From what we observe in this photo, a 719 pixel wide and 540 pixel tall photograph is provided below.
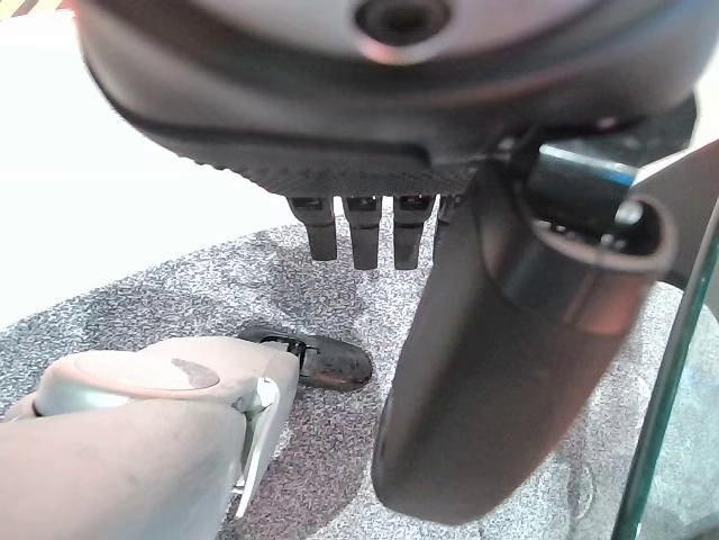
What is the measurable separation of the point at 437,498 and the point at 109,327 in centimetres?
48.8

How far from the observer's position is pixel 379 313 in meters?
0.497

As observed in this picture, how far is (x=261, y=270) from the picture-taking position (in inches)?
18.56

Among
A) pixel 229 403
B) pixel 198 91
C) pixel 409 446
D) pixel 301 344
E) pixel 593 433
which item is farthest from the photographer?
pixel 593 433

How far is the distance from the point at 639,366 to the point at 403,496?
0.680 metres

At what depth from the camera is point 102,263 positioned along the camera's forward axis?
43.6 cm

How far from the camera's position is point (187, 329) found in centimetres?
44.4

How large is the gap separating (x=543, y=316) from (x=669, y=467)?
0.753m

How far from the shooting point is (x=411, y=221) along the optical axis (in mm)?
159

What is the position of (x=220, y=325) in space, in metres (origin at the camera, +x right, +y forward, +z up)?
(-0.205, 0.453, -0.054)

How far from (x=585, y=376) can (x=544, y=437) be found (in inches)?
0.68

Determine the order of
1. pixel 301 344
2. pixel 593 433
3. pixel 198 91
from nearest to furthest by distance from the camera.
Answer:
pixel 198 91
pixel 301 344
pixel 593 433

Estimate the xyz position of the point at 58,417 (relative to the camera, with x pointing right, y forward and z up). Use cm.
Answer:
(-10.6, 11.4, -4.5)

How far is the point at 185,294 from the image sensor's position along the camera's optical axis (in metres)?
0.449

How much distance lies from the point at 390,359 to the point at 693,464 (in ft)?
1.837

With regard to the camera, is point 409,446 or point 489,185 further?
point 409,446

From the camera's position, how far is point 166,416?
0.440ft

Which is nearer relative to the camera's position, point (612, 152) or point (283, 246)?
point (612, 152)

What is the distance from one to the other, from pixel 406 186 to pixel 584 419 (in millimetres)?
641

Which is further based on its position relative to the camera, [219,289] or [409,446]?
[219,289]

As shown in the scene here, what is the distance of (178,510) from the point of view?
11.6 centimetres

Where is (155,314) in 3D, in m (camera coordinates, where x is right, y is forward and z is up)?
(-0.282, 0.439, -0.038)

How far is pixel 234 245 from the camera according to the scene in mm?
468
